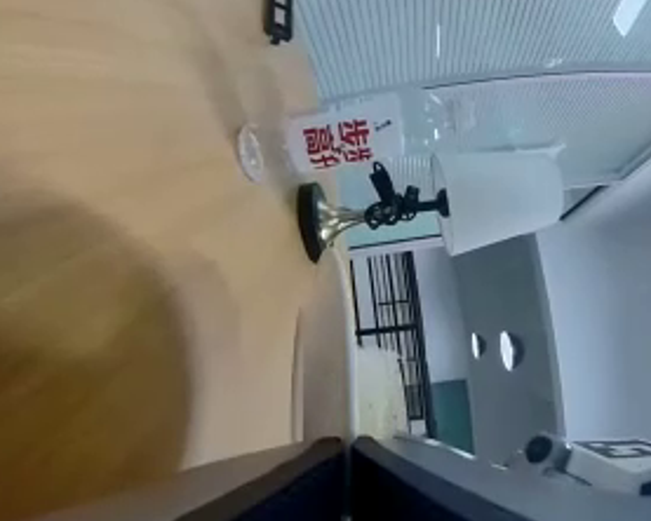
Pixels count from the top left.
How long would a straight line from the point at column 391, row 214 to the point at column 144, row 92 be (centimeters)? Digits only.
39.6
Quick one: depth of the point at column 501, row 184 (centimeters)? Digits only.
45.7
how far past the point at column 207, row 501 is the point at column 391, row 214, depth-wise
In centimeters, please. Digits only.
45.9
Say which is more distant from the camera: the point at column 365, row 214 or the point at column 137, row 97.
point at column 365, row 214
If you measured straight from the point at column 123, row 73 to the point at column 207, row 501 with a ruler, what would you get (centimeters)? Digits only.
21.5
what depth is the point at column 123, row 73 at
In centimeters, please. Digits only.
17.8
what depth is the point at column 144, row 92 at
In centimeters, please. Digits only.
19.7
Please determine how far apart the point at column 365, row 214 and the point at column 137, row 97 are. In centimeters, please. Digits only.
39.2
